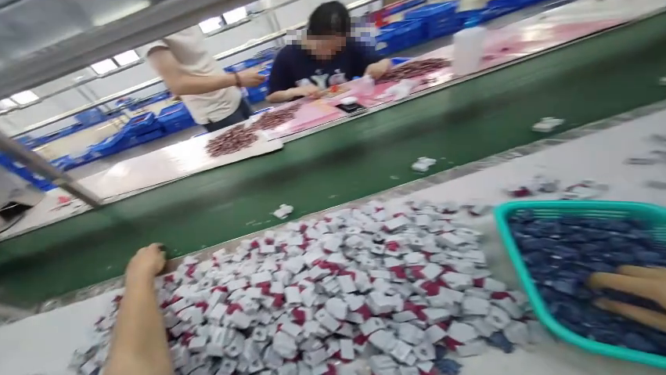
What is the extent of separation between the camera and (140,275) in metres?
0.338

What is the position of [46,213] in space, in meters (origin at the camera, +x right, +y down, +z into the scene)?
(-1.179, 0.146, 0.749)

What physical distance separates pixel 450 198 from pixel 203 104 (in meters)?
1.166

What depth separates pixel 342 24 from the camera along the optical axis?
37.42 inches

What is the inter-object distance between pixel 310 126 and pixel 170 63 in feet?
2.075

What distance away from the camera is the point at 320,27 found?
36.49 inches

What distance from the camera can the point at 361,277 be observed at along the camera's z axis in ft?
1.076

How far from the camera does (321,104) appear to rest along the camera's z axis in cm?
101.4

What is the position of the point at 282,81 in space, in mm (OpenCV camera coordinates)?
(-233, -656, 1127)

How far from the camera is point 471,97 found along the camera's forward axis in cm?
84.4

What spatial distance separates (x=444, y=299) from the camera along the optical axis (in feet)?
1.064

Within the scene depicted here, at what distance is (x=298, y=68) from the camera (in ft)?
3.703

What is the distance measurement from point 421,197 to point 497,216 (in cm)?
11.6

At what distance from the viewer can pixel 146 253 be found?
410 millimetres

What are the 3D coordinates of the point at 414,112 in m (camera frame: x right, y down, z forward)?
(0.222, -0.291, 0.820)

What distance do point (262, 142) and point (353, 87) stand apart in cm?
47.9
